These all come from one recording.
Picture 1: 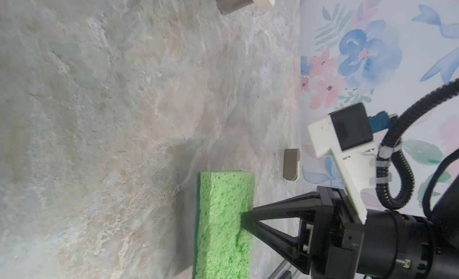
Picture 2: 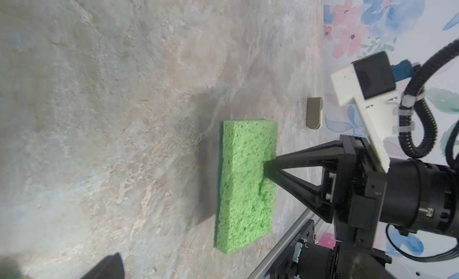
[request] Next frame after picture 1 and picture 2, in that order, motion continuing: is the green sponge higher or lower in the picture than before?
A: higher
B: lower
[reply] A
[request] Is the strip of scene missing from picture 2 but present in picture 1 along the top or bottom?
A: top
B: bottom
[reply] A
